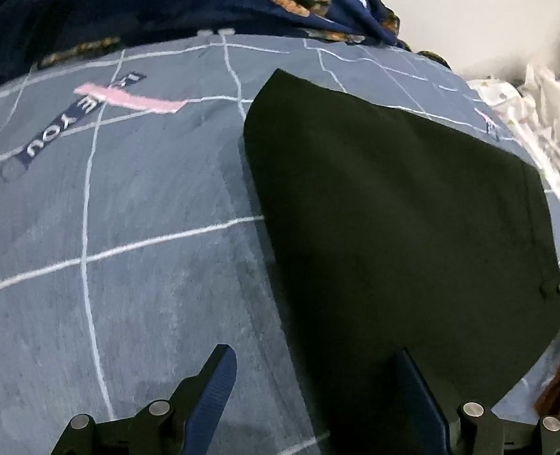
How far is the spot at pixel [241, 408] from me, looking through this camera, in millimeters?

The camera is 115 mm from the spot at pixel [241, 408].

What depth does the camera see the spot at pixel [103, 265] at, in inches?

Approximately 5 in.

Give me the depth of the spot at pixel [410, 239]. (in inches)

6 in or so.

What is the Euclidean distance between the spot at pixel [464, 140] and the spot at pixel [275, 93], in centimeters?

About 16 cm.

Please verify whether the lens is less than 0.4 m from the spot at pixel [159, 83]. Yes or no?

yes

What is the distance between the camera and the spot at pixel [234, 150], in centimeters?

Close to 21 cm.

